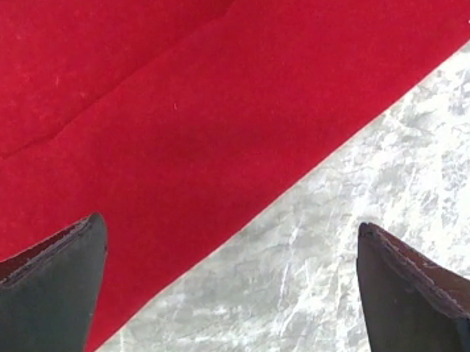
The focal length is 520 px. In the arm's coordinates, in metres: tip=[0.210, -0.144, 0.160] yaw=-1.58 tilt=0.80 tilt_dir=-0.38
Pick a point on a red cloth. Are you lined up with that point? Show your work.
Red cloth: pixel (139, 36)
Spot straight below the gripper: (146, 165)
Offset right in the image ≈ -0.003 m
Offset up in the image ≈ 0.069 m
Image right, in the arm's axes = (cos(yaw), sin(yaw)) = (cos(-1.58), sin(-1.58)) = (-0.009, -1.000)
Image up, in the arm's axes = (-sin(yaw), cos(yaw)) = (1.000, -0.009)
Move = offset right * image right + offset up * image up = -0.003 * (-0.009, -1.000) + 0.069 * (1.000, -0.009) = (0.069, 0.002) m
New position = tip + move = (0.210, -0.144) + (0.069, 0.002) = (0.279, -0.142) m
Length of the move = sqrt(0.069^2 + 0.002^2) = 0.069 m
Lined up (within 0.02 m)? 0.069 >= 0.02, so no
